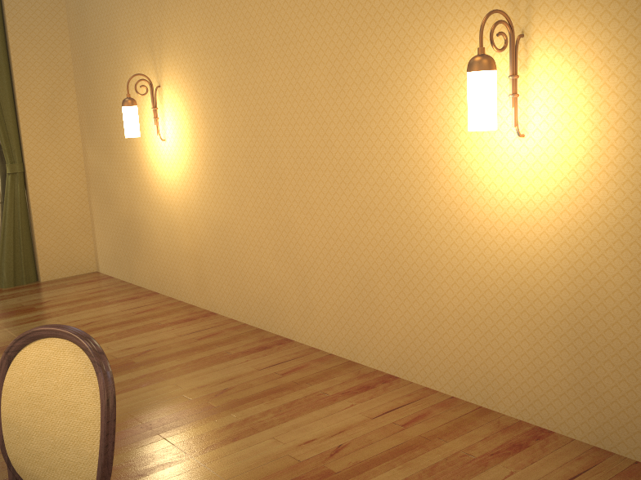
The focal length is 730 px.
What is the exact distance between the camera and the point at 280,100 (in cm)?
434

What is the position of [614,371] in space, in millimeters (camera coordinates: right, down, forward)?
(1166, 522, 2922)

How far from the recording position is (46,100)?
6.63 meters

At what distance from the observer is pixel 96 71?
6.36m

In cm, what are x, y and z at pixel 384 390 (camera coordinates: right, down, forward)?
(33, 78, 374)

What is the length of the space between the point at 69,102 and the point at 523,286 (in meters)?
5.06

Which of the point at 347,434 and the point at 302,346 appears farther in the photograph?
the point at 302,346

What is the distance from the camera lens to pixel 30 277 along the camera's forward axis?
22.1ft

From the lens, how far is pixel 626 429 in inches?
115

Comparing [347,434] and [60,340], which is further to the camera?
[347,434]

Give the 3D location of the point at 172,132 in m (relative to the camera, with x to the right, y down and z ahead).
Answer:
(-1.11, -0.81, 5.44)

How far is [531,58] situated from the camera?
299 centimetres

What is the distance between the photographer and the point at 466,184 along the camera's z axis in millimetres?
3349

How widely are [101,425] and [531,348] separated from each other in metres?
2.10

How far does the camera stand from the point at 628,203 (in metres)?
2.77

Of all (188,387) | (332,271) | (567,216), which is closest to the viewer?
(567,216)

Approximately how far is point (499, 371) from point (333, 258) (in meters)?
1.21

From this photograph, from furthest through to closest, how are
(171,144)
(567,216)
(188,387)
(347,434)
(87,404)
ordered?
1. (171,144)
2. (188,387)
3. (347,434)
4. (567,216)
5. (87,404)

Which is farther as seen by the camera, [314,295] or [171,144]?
[171,144]

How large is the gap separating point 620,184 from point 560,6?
2.38 feet

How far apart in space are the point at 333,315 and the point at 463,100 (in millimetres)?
1565

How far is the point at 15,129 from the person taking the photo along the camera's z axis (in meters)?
6.51

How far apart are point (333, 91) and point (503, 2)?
1.16m
